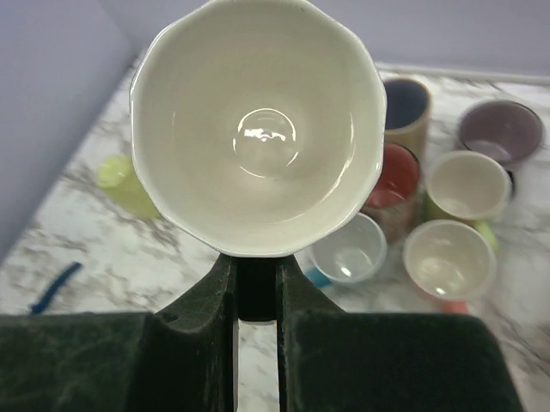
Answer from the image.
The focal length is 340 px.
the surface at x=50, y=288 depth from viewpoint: 589 mm
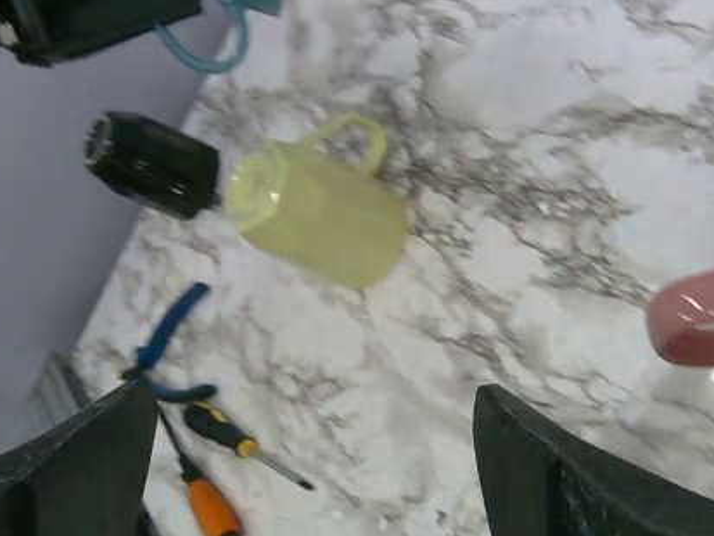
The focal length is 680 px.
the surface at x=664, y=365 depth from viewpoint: 342 mm
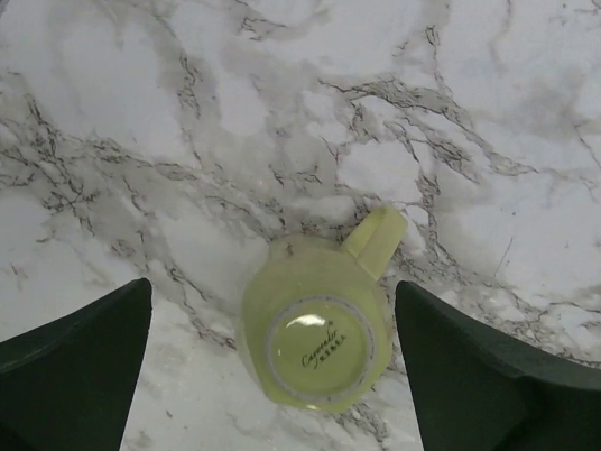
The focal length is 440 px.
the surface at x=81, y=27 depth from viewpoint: 283 mm
